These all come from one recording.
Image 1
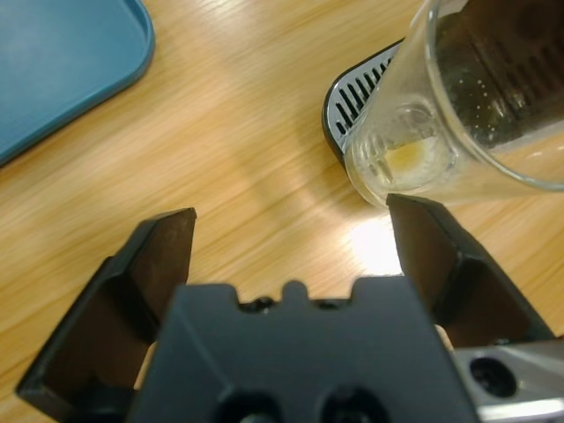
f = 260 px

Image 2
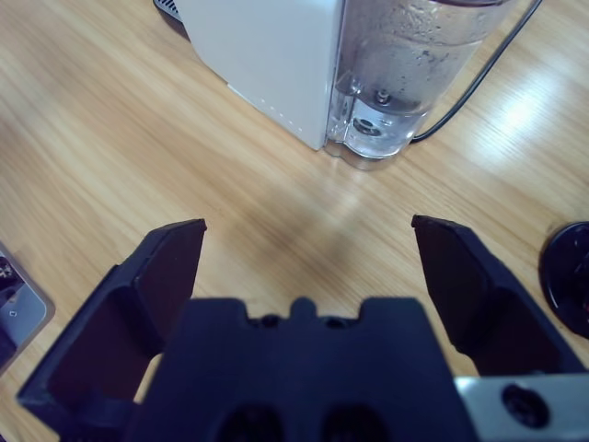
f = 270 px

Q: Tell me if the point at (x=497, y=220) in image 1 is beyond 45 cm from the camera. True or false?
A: False
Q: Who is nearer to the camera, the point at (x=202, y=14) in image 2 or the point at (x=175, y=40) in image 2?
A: point at (x=202, y=14) in image 2
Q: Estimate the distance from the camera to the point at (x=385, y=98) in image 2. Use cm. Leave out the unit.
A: 18.0
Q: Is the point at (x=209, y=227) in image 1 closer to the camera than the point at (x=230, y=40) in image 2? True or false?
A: True
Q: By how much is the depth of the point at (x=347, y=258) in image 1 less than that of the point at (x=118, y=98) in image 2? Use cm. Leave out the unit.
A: 11.7
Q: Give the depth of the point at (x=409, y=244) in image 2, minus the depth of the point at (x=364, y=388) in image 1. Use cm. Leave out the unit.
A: 21.5
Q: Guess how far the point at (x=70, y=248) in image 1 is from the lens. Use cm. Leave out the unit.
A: 15.3
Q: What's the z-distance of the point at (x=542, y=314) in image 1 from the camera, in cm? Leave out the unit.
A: 18.4
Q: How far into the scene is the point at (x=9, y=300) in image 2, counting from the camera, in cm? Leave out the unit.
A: 23.4
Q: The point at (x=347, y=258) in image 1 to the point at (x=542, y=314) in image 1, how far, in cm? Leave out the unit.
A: 15.0
